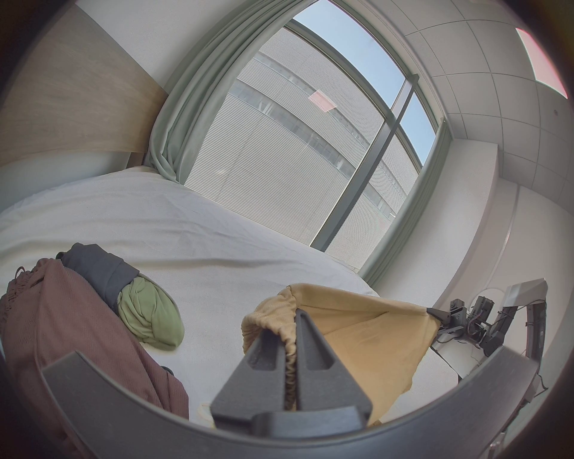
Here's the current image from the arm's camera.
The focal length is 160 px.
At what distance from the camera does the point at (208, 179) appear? about 1023 millimeters
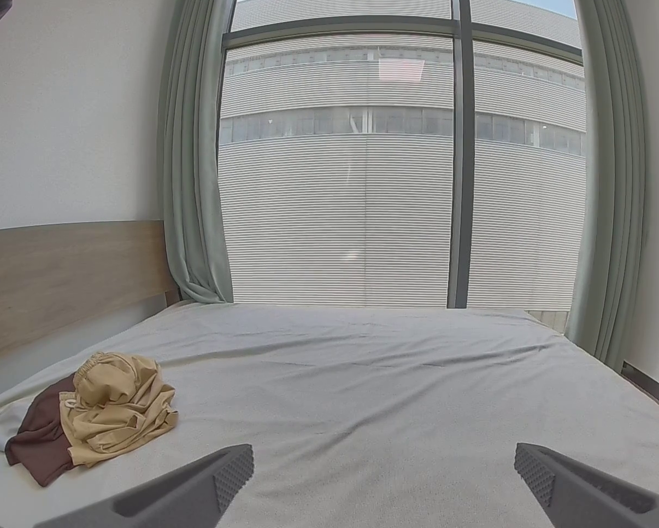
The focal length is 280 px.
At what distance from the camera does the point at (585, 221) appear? about 1143 millimeters
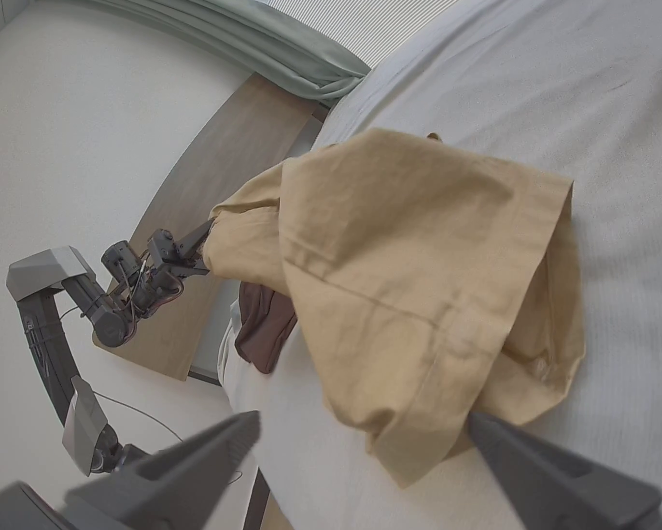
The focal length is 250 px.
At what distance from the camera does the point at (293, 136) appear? about 1186 millimeters
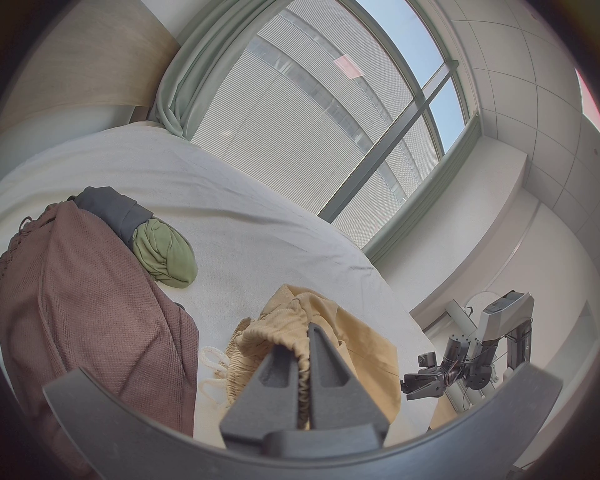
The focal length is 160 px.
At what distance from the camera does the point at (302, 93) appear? about 896 millimeters
